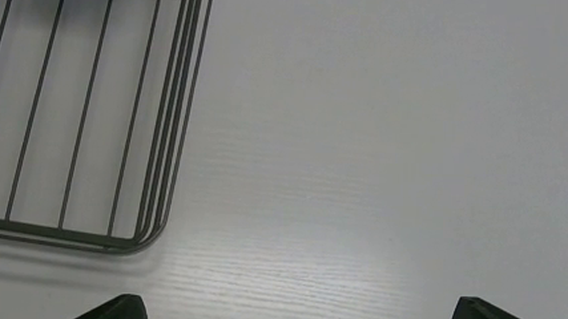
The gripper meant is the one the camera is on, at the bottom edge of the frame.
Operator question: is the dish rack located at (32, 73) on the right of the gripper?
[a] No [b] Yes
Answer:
a
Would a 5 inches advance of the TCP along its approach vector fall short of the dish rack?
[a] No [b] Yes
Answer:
b
